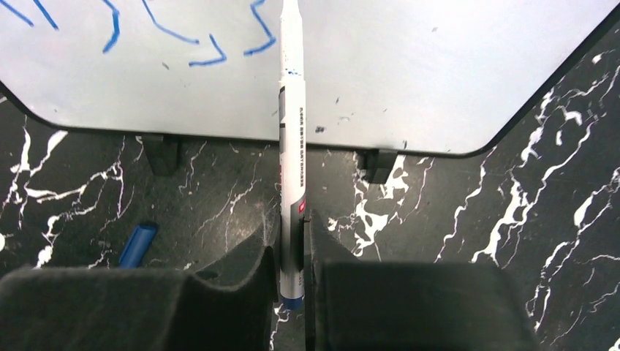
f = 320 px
Camera distance of the spot at (202, 102)? Tell me briefly.
About 0.181 metres from the camera.
Please report the distance between the lens and the board located at (212, 95). Tell me briefly.
0.176 metres or so.
please estimate depth for the white marker located at (292, 124)
Tell me briefly.
Close to 0.116 metres.
How far is the spot at (486, 235) from me, looking through this camera? Tell me briefly.
Close to 0.253 metres.
Between the spot at (36, 47) and the spot at (515, 265), which is further from where the shot was taken? Answer in a sentence.
It would be the spot at (515, 265).
